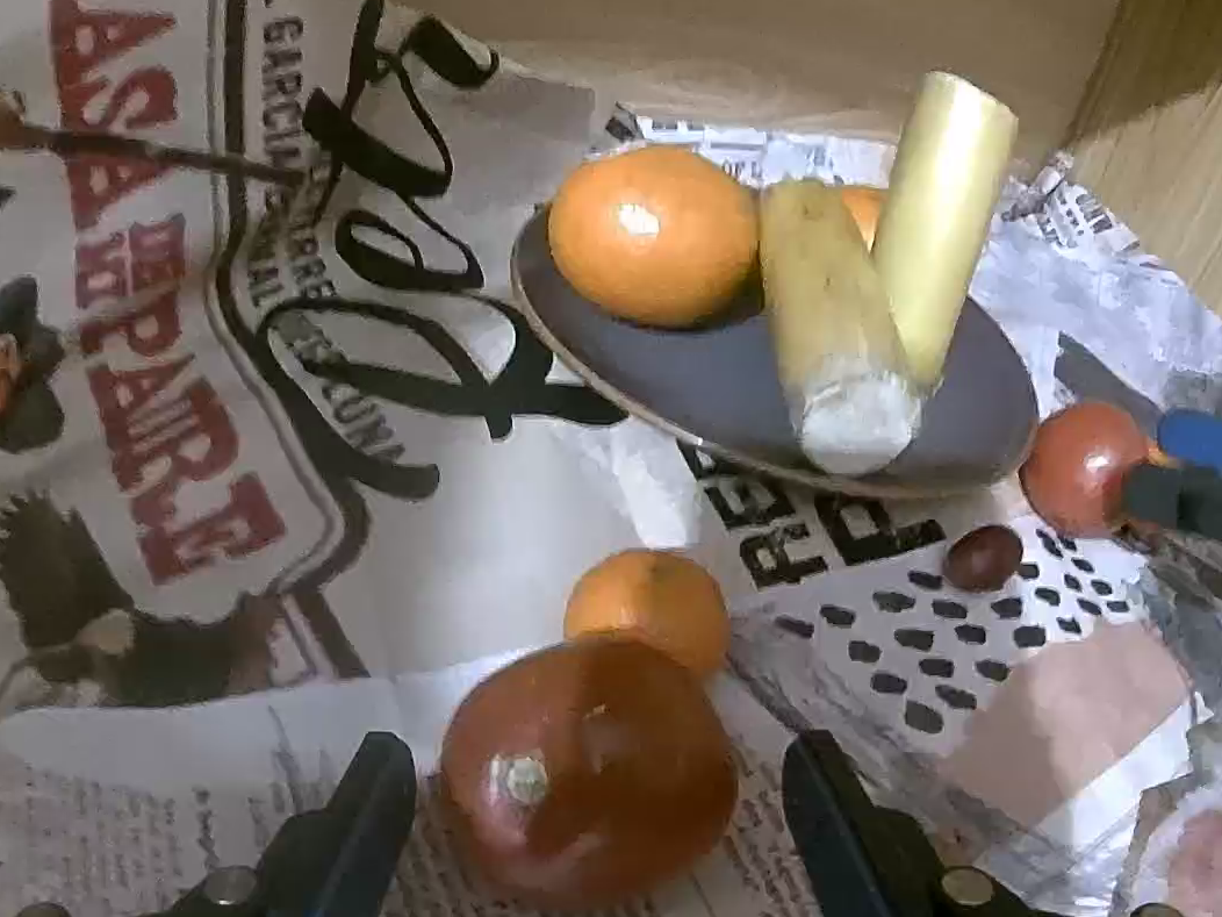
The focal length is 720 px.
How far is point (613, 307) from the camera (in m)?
0.213
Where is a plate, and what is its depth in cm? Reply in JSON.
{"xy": [717, 385], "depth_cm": 21.3}
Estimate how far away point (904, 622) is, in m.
0.179
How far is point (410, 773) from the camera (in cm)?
10.6
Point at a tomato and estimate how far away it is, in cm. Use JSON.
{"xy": [587, 778], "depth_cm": 10.3}
